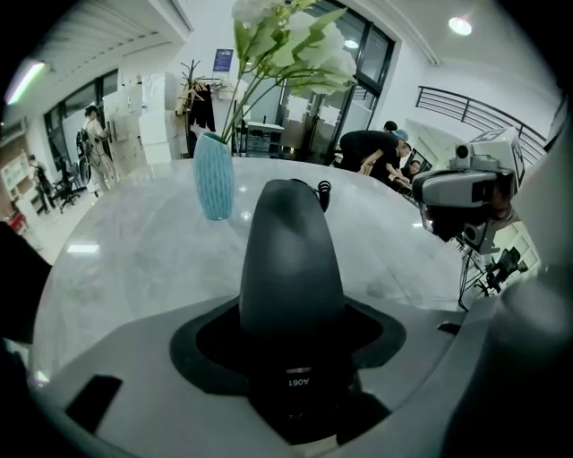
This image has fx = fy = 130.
So which is further, the teal vase located at <212, 174> or the surface at <299, 140>?
It would be the surface at <299, 140>.

So which is further, the surface at <399, 178> or the surface at <292, 138>?
It would be the surface at <292, 138>.

So which is further, the surface at <235, 247> or the surface at <188, 129>?
It would be the surface at <188, 129>.

So which is further, the surface at <258, 188> or the surface at <244, 151>?
It would be the surface at <244, 151>.

What's the 3D distance the surface at <299, 140> to the teal vase located at <212, 174>? No need to be exact.
~3.5 m

I'd like to know the distance between the surface at <292, 138> and the surface at <399, 178>. No need to be exact.
~2.4 m

